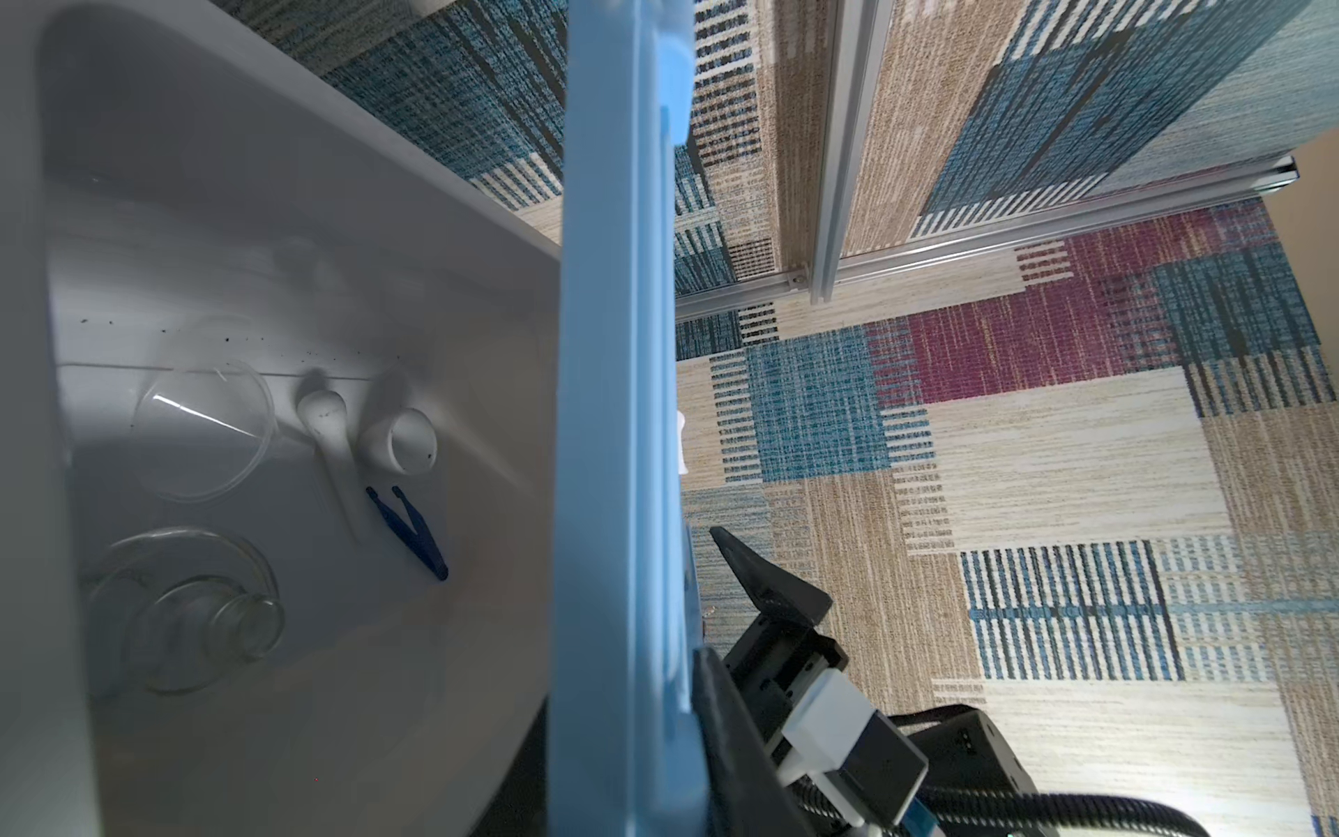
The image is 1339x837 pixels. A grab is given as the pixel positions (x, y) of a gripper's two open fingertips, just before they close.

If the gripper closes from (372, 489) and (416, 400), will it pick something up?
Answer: No

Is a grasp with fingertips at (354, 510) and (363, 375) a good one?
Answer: No

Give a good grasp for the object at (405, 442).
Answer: [[385, 398], [399, 492]]

